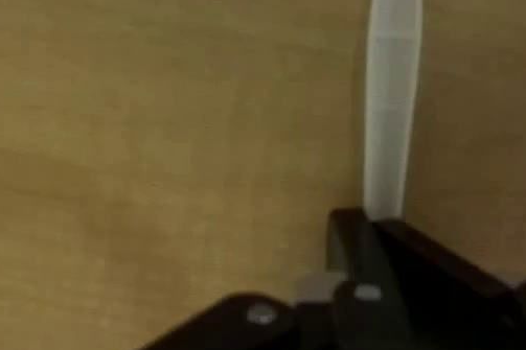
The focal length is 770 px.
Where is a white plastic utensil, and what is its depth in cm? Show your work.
Pixel: (392, 73)
Edge pixels: (366, 58), (419, 63)
Apparent size = sqrt((419 - 366)^2 + (63 - 58)^2) = 53 px
Physical size ≈ 1.1 cm
Depth = focal length * physical size / apparent size = 770 * 1.1 / 53 = 16.0 cm
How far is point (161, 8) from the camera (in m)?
0.17
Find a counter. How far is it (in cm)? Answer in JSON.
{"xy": [154, 22], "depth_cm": 17.3}
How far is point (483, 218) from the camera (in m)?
0.17
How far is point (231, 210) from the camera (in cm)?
17.7
